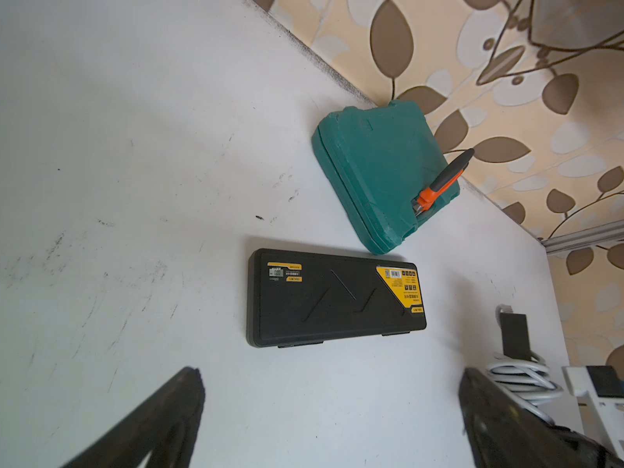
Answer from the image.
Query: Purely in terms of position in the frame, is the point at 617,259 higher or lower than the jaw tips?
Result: higher
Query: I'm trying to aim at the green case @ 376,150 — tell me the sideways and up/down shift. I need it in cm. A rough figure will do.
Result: right: 6 / up: 2
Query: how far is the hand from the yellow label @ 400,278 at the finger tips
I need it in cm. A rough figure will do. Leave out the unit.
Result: 28
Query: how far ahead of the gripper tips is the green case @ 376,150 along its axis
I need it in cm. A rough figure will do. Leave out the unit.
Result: 31
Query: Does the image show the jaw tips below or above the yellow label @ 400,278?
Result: below
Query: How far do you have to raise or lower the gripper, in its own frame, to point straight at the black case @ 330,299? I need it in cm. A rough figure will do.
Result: down: 10
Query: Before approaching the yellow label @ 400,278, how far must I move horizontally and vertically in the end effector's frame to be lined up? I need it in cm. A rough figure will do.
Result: right: 10 / down: 13
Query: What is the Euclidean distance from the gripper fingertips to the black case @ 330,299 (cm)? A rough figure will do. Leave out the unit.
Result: 19
